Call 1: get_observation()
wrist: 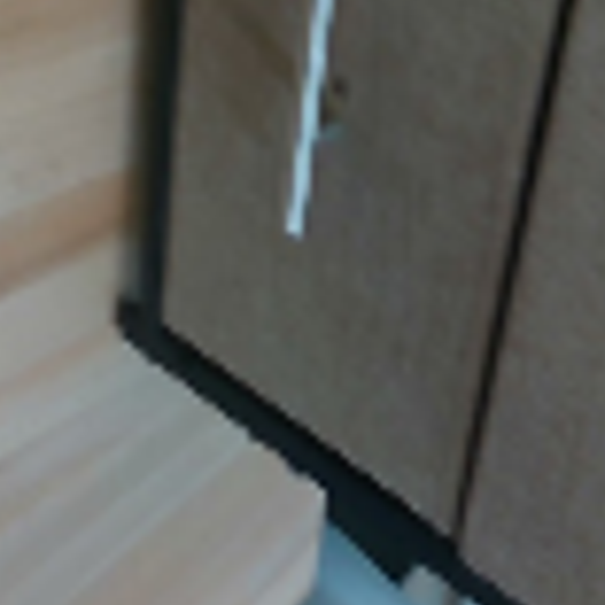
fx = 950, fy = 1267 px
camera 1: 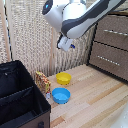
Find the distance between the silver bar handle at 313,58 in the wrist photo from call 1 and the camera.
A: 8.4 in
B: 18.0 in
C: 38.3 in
B
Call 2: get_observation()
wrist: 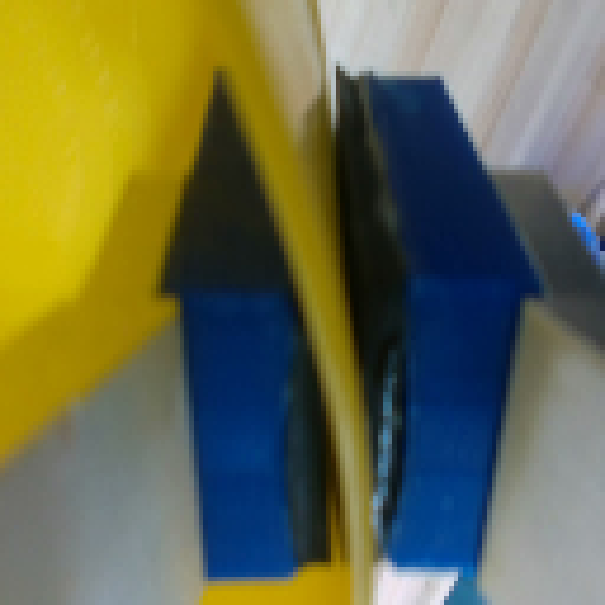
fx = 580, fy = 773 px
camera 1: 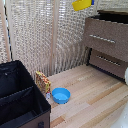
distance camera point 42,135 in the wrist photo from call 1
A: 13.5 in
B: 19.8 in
B
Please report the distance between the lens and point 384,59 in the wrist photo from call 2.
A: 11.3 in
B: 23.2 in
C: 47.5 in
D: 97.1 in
B
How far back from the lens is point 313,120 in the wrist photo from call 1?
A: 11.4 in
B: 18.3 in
B
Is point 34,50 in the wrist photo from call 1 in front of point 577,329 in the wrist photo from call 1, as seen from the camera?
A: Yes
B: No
B
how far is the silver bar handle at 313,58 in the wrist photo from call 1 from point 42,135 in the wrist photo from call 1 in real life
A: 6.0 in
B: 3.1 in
A
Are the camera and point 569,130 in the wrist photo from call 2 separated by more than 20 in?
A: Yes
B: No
A
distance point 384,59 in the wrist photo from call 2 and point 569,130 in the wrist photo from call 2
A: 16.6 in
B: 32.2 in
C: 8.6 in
C
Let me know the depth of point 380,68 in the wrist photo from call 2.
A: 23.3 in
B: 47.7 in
A
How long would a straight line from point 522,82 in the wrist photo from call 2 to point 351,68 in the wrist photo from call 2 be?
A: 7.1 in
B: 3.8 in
A
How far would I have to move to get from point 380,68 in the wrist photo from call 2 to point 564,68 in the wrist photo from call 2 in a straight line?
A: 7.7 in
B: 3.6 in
A
